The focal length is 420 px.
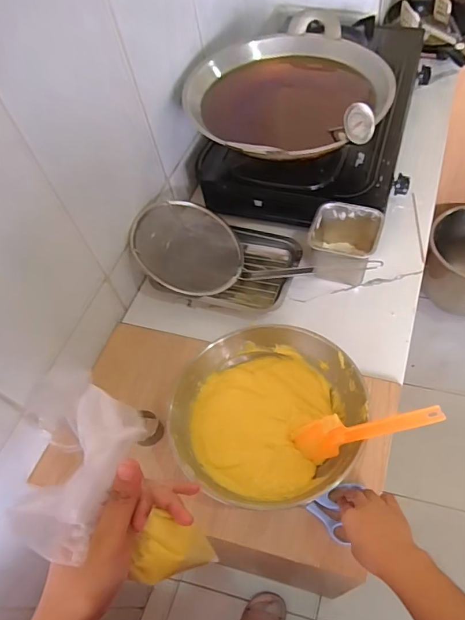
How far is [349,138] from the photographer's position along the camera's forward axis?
67.4 centimetres

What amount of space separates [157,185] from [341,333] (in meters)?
0.432

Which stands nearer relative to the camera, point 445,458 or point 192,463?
point 192,463

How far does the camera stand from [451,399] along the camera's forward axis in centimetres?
130.0

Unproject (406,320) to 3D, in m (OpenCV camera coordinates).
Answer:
(0.308, 0.022, 0.710)

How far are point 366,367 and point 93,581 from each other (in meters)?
0.525

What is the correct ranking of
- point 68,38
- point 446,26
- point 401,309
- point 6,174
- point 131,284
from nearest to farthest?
point 6,174 < point 68,38 < point 401,309 < point 131,284 < point 446,26

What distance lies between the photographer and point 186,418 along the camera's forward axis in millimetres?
575

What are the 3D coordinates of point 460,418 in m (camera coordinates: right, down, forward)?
(0.761, 0.362, 1.266)

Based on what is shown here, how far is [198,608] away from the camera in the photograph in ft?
3.523

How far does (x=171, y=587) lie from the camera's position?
109.0 cm

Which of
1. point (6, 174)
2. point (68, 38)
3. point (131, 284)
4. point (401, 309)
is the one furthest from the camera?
point (131, 284)

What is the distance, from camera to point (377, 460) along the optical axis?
0.558 m

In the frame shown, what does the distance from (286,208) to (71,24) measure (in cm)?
41.1

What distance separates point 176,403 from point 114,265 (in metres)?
0.293

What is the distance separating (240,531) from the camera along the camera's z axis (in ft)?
1.728

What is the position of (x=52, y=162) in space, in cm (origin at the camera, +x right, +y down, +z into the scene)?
(-21.6, -17.2, 60.5)

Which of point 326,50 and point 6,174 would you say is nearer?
point 6,174

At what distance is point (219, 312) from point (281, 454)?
306 mm

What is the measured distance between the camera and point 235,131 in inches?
36.62

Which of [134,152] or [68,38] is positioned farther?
[134,152]

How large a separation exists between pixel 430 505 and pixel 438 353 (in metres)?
0.525

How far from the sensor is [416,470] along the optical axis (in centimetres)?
127.6
